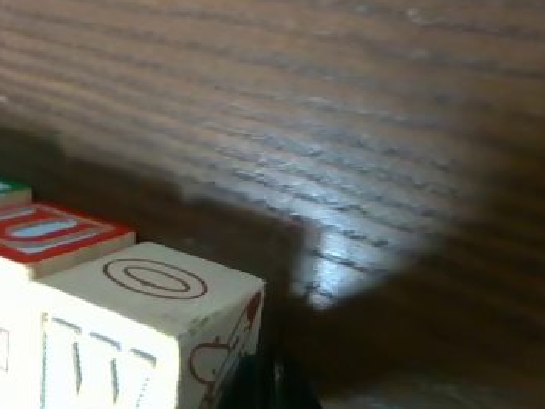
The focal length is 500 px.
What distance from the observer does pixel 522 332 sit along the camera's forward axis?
3.10 inches

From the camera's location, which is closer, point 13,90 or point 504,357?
point 504,357

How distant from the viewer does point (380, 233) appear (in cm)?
8.5

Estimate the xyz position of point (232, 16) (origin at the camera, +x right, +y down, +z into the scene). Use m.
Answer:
(-0.007, -0.034, 0.089)

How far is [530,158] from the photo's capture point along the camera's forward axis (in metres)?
0.07

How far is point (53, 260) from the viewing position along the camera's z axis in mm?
87

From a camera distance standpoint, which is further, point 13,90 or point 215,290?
point 13,90

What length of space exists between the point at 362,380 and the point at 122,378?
4.2cm

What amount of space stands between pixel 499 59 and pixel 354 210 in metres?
0.03

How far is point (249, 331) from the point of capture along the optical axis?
0.296 feet

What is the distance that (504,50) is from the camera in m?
0.07

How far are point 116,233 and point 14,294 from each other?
0.91 inches

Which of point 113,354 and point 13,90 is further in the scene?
point 13,90

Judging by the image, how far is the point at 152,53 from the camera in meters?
0.10

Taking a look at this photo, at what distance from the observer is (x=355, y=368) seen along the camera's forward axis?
90mm

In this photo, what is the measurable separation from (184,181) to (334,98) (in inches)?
1.32

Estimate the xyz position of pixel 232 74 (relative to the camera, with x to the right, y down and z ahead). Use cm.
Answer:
(-0.7, -2.3, 9.1)

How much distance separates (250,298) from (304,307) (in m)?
0.01

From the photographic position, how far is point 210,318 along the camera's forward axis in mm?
79

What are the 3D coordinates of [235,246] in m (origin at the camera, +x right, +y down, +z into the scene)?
(-0.007, 0.008, 0.096)
